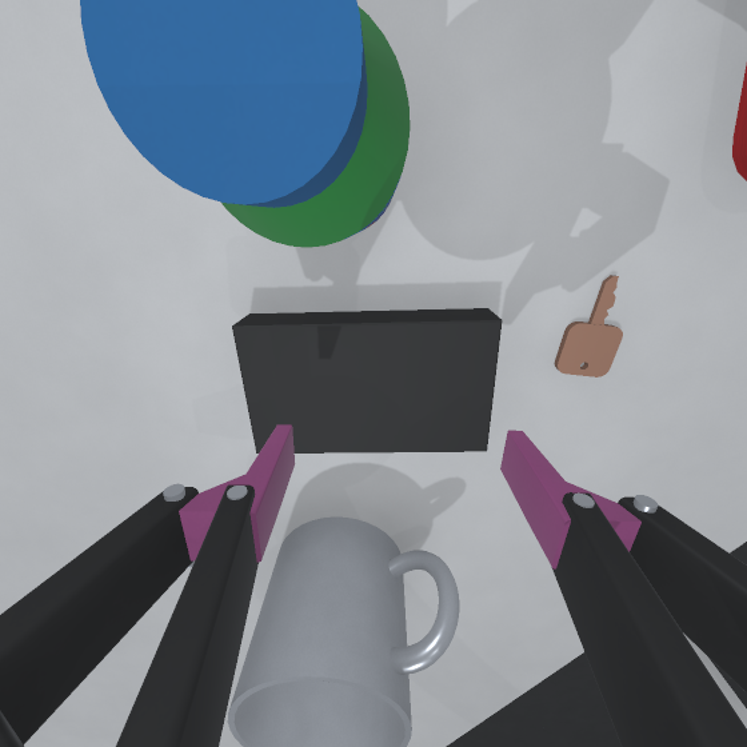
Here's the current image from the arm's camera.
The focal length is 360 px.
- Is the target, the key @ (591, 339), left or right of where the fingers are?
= right
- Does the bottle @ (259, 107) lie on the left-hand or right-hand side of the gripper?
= left
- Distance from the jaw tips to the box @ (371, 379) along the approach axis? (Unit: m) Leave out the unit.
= 0.043
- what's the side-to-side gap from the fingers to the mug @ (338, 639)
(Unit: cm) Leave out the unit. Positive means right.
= -2.5
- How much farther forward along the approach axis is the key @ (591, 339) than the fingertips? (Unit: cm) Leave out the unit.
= 6.0
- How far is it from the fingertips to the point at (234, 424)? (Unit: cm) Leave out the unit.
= 11.5
